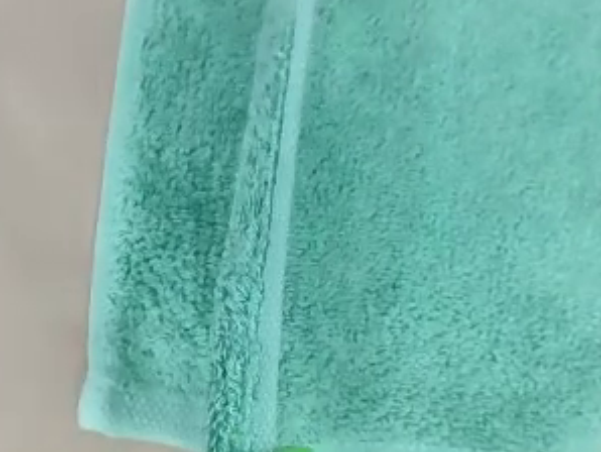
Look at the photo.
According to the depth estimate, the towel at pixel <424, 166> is two hundred nine millimetres from the camera.
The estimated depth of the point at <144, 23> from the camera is two hundred eight millimetres.
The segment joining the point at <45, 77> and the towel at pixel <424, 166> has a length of one hundred fifteen millimetres.
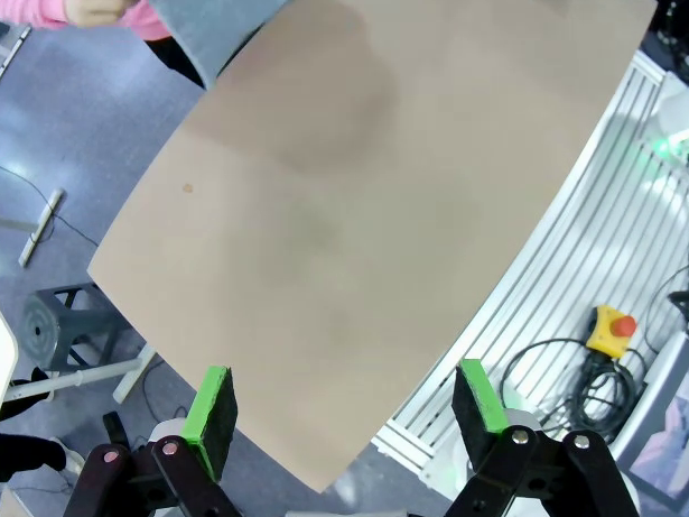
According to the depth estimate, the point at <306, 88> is six hundred forty-eight millimetres from the camera.
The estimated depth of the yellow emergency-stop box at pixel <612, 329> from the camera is five hundred ninety-nine millimetres.
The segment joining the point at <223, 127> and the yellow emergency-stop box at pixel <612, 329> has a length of seven hundred sixty-nine millimetres.
